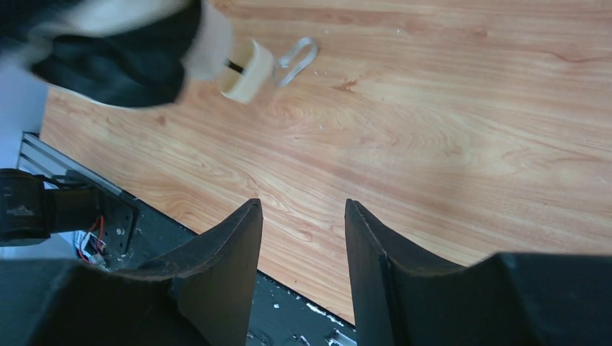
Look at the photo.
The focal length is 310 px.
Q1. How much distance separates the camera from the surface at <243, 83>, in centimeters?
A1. Looks like 32.2 centimeters.

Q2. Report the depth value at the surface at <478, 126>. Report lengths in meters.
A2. 0.233 meters, roughly.

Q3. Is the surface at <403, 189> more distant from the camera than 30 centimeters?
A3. nope

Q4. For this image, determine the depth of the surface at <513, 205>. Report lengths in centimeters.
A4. It's about 22.0 centimeters away.

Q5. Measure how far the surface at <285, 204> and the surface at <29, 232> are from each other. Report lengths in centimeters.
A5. roughly 31.9 centimeters

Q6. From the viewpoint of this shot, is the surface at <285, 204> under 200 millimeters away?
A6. nope

